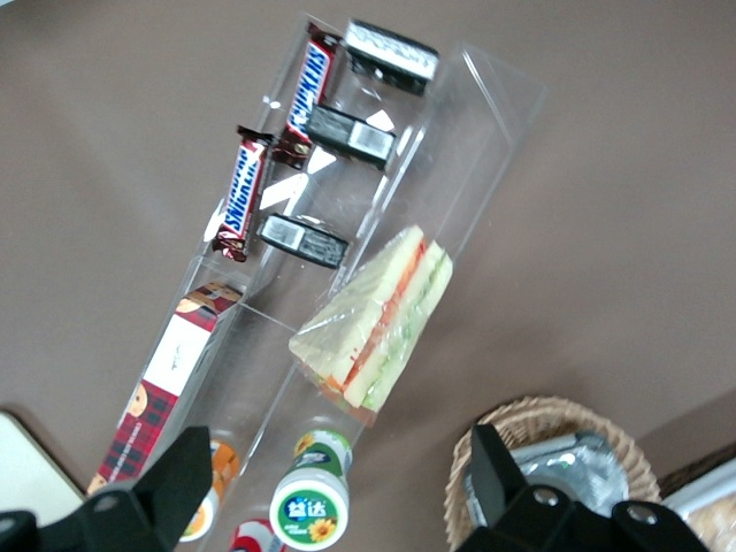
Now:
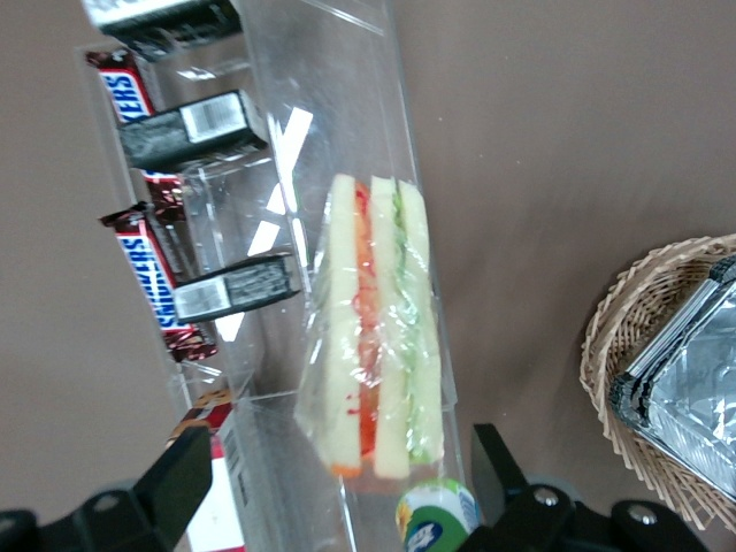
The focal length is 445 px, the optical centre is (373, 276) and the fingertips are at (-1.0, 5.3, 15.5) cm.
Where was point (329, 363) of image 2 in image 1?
[354, 327]
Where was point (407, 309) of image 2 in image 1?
[407, 328]
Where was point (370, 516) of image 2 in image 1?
[281, 431]
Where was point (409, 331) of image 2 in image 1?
[401, 340]
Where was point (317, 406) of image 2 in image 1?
[333, 344]
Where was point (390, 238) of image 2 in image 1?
[421, 283]
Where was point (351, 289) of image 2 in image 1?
[386, 297]
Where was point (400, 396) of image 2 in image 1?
[376, 367]
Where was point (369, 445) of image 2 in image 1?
[349, 379]
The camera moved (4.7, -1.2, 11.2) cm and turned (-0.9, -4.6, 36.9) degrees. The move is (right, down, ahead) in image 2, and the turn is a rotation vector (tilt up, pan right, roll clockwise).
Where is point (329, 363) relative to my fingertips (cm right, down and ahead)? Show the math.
In image 1: (354, 327)
Lens distortion: small
Without the rotation = (354, 327) rotated by (0.9, 4.6, -36.9) degrees = (420, 311)
Shift in x = 420 - 329 = 91 px
Pixels from centre = 420 - 373 = 47 px
Depth = (focal length · move right - pixels from centre · move ahead) / shift = (445 · 4.7 - 47 · 11.2) / 91 = (2091.5 - 526.4) / 91 = 1565.1 / 91 = 17.2 cm
Right of the camera = (x - centre x) · depth / focal length = (329 - 373) · 17.2 / 445 = -1.7 cm
Down from the camera = (y - centre y) · depth / focal length = (363 - 276) · 17.2 / 445 = 3.4 cm
Offset = (right, down, depth) - fingertips = (-1.7, 3.4, 17.2) - (-1.0, 5.3, 15.5) = (-0.7, -1.9, 1.7) cm
Between the fingers? no
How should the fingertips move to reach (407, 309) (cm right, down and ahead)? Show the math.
In image 1: (407, 328)
Lens distortion: small
Without the rotation = (407, 328) rotated by (0.9, 4.6, -36.9) degrees = (463, 280)
Shift in x = 463 - 407 = 56 px
Pixels from centre = 463 - 373 = 90 px
Depth = (focal length · move right - pixels from centre · move ahead) / shift = (445 · 4.7 - 90 · 11.2) / 56 = (2091.5 - 1008) / 56 = 1083.5 / 56 = 19.3 cm
Right of the camera = (x - centre x) · depth / focal length = (407 - 373) · 19.3 / 445 = 1.5 cm
Down from the camera = (y - centre y) · depth / focal length = (309 - 276) · 19.3 / 445 = 1.4 cm
Offset = (right, down, depth) - fingertips = (1.5, 1.4, 19.3) - (-1.0, 5.3, 15.5) = (2.5, -3.9, 3.8) cm
Between the fingers? no
